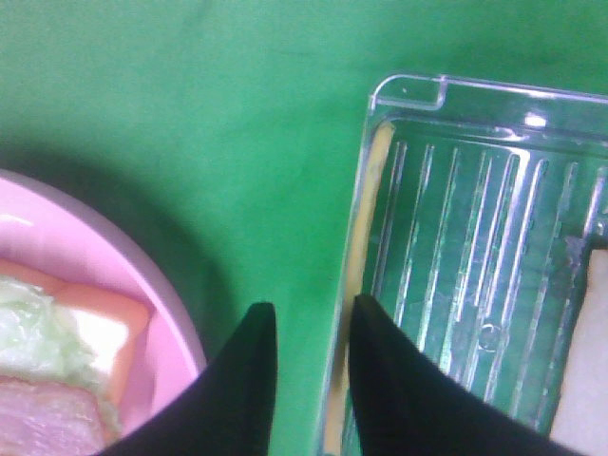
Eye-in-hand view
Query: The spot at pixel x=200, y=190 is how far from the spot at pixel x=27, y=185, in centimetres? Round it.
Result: approx. 6 cm
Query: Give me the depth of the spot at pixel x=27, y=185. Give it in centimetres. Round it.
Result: approx. 18 cm
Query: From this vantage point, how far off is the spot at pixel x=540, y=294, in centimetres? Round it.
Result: approx. 20 cm
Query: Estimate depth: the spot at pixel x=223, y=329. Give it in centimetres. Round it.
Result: approx. 21 cm
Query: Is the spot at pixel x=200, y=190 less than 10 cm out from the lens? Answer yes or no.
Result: no
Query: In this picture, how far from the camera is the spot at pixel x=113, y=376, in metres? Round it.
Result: approx. 0.19 m
